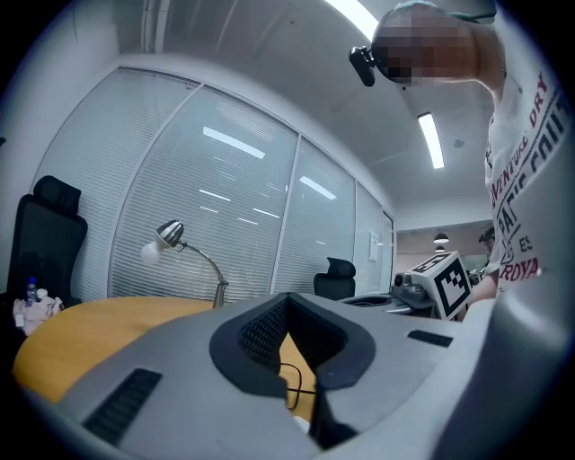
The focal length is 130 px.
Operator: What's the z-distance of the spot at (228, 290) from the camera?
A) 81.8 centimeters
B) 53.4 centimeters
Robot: A
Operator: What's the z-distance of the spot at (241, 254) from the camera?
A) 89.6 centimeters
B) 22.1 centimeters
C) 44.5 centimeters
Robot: A
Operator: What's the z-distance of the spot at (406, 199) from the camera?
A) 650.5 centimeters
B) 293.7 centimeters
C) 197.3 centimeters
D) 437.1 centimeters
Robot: B
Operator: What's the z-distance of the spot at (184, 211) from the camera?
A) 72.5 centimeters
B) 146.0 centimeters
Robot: A
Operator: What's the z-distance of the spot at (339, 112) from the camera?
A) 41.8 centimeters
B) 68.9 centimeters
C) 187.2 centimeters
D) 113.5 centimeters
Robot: C
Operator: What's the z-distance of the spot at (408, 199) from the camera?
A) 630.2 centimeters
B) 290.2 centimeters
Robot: B
